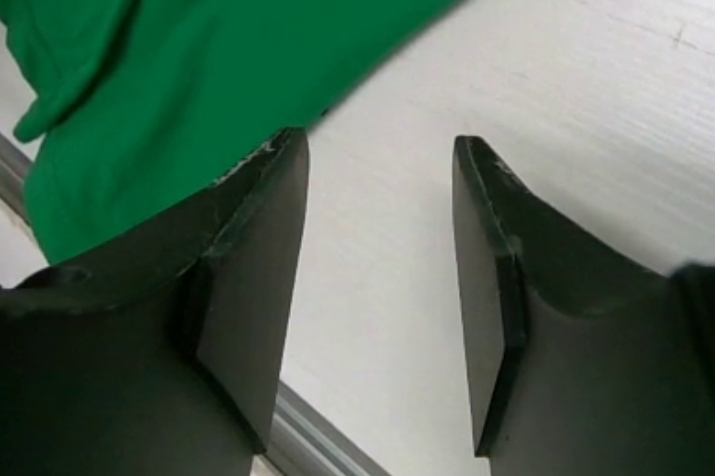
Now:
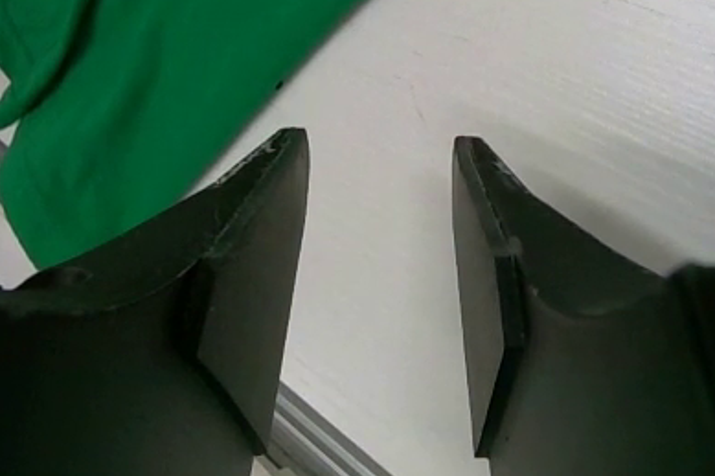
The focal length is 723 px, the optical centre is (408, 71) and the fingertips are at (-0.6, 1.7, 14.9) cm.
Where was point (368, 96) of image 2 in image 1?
[418, 127]
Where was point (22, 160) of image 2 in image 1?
[50, 175]
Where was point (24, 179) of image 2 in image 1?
[52, 195]
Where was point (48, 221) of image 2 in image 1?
[77, 238]
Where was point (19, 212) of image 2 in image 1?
[47, 229]
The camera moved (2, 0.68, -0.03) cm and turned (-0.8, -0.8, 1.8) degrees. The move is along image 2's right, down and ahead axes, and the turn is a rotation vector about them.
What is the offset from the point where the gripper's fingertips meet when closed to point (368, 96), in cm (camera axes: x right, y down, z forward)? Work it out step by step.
In image 1: (418, 127)
Lens distortion: small
With the camera's turn undone = (418, 127) rotated by (0.8, 0.8, -1.8) degrees = (430, 116)
Shift in x = 430 − 368 = 62 px
Pixels from centre = 430 − 408 = 22 px
Depth = (focal length × move right − pixels from centre × move ahead) ÷ shift = (723 × 2 − 22 × (-0.03)) ÷ 62 = (1446 − (-0.66)) ÷ 62 = 1446.66 ÷ 62 = 23.3 cm
Right of the camera = (x − centre x) × depth ÷ focal length = (368 − 408) × 23.3 ÷ 723 = -1.3 cm
Down from the camera = (y − centre y) × depth ÷ focal length = (96 − 71) × 23.3 ÷ 723 = 0.8 cm
Offset = (right, down, depth) − fingertips = (-1.3, 0.8, 23.3) − (-0.6, 1.7, 14.9) = (-0.7, -0.9, 8.4) cm
Between the fingers? no
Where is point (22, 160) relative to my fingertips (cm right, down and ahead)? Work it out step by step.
In image 1: (50, 175)
Lens distortion: small
With the camera's turn undone = (50, 175) rotated by (0.8, 0.8, -1.8) degrees = (66, 175)
Shift in x = 66 − 22 = 44 px
Pixels from centre = 66 − 408 = -342 px
Depth = (focal length × move right − pixels from centre × move ahead) ÷ shift = (723 × 2 − (-342) × (-0.03)) ÷ 44 = (1446 − 10.26) ÷ 44 = 1435.74 ÷ 44 = 32.6 cm
Right of the camera ≈ -17.5 cm
Down from the camera ≈ 4.1 cm
Offset = (right, down, depth) − fingertips = (-17.5, 4.1, 32.6) − (-0.6, 1.7, 14.9) = (-16.9, 2.4, 17.7) cm
Between the fingers? no
